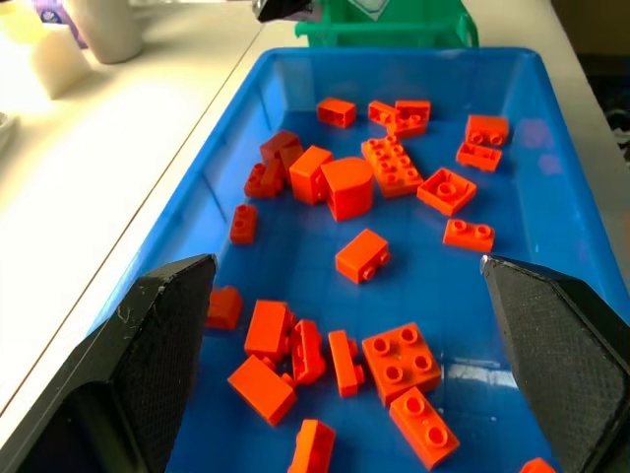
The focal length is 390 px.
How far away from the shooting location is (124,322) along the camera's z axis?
63 millimetres

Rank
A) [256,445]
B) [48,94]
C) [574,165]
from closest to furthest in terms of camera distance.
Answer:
1. [256,445]
2. [574,165]
3. [48,94]

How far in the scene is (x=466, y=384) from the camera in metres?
0.192

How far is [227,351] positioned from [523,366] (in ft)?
0.545

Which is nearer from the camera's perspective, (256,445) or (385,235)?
(256,445)

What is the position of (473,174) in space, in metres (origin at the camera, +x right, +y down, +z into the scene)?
(0.117, -0.047, 0.284)

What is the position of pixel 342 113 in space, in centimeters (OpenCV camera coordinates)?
(2.3, -10.6, 33.0)

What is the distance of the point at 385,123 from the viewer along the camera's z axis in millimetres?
329

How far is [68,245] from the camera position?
284mm

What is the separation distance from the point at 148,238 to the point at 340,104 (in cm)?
20.8

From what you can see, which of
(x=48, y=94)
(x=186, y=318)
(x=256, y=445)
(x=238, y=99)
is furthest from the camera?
(x=48, y=94)

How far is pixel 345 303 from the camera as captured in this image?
227 millimetres

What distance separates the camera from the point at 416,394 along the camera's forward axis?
17.4 centimetres

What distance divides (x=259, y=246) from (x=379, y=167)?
0.349 ft

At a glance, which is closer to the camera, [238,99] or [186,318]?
[186,318]

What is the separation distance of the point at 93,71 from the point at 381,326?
0.481m

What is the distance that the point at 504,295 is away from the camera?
0.089m

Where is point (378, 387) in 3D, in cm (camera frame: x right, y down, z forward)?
(3.1, 7.1, 18.6)

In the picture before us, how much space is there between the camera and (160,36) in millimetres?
529

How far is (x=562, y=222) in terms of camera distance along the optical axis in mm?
203

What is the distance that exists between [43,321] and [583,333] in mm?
281

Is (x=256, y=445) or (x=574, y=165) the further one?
(x=574, y=165)

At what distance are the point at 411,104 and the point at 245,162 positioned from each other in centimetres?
14.9
